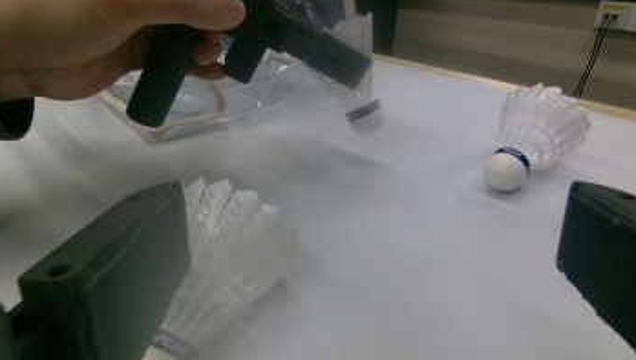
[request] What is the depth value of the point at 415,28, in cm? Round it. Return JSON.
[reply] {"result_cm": 178}
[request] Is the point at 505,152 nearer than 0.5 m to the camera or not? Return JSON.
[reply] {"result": true}
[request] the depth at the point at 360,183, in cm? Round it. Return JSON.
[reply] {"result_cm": 28}
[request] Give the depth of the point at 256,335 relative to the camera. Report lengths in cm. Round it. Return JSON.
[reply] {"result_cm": 17}
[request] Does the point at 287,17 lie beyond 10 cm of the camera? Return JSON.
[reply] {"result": true}
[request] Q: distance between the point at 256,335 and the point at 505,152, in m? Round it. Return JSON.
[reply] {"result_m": 0.19}
